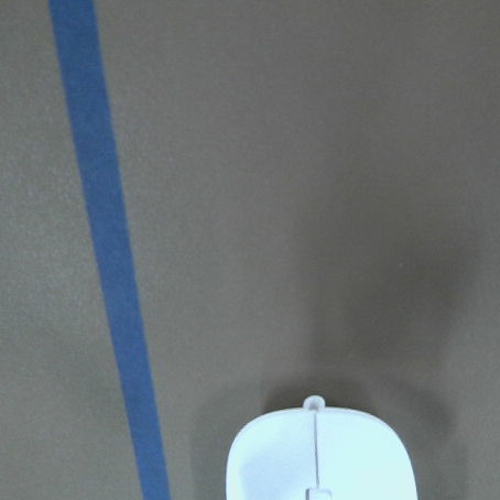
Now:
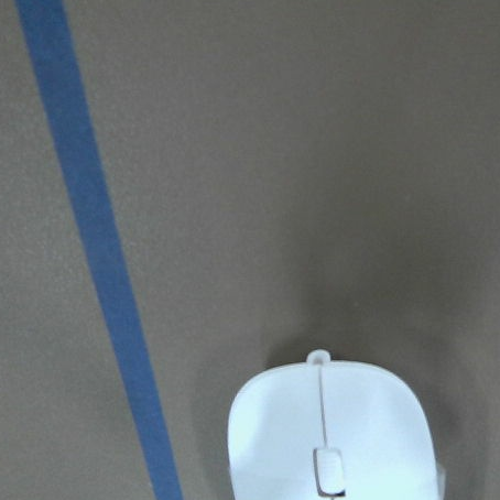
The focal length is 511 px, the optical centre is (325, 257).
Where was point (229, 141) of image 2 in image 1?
[246, 204]
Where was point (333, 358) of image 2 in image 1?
[327, 404]
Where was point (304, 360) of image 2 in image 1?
[301, 405]
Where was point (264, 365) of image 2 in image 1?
[264, 406]
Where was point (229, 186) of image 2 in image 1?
[243, 243]
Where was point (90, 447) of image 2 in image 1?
[90, 479]
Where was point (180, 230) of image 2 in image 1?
[194, 280]
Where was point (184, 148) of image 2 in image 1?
[204, 207]
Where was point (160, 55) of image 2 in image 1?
[189, 127]
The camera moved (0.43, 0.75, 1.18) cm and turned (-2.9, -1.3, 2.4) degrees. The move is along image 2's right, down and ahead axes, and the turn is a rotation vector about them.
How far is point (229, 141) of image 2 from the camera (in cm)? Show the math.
Match in image 1: (246, 204)
Lens distortion: small
Without the rotation = (246, 204) rotated by (2.9, 1.3, -2.4) degrees = (255, 181)
Disparity in y = 181 - 141 = 40 px
Pixels from centre = 181 - 257 = -76 px
Depth = (focal length · move down - pixels from centre · move ahead) / disparity = (511 · 0.75 - (-76) · 1.18) / 40 = (383.25 - (-89.68)) / 40 = 472.93 / 40 = 11.8 cm
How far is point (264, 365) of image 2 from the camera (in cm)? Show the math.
Match in image 1: (264, 406)
Lens distortion: small
Without the rotation = (264, 406) rotated by (2.9, 1.3, -2.4) degrees = (282, 380)
Disparity in x = 282 - 264 = 18 px
Pixels from centre = 282 - 325 = -43 px
Depth = (focal length · move right - pixels from centre · move ahead) / disparity = (511 · 0.43 - (-43) · 1.18) / 18 = (219.73 - (-50.74)) / 18 = 270.47 / 18 = 15.0 cm
